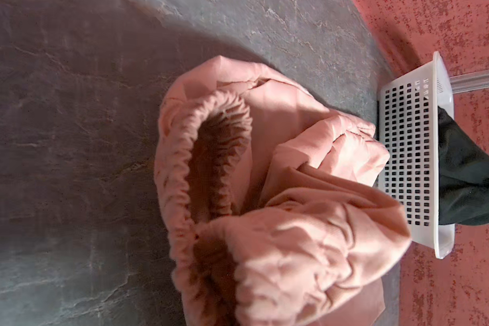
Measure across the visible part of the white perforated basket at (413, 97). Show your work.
True size ≈ 29.9 cm
Opposite edges: (415, 69), (416, 242)
Size in the image = √((416 - 415)² + (242 - 69)²) = 173 px
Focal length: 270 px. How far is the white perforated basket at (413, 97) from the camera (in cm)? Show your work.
Depth = focal length × true size / size in the image = 270 × 29.9 / 173 = 46.7 cm
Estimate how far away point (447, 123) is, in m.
0.571
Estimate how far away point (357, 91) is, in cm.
49.0
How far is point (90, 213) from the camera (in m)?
0.160
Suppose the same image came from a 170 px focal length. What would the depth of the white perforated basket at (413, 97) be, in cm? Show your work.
Depth = focal length × true size / size in the image = 170 × 29.9 / 173 = 29.4 cm
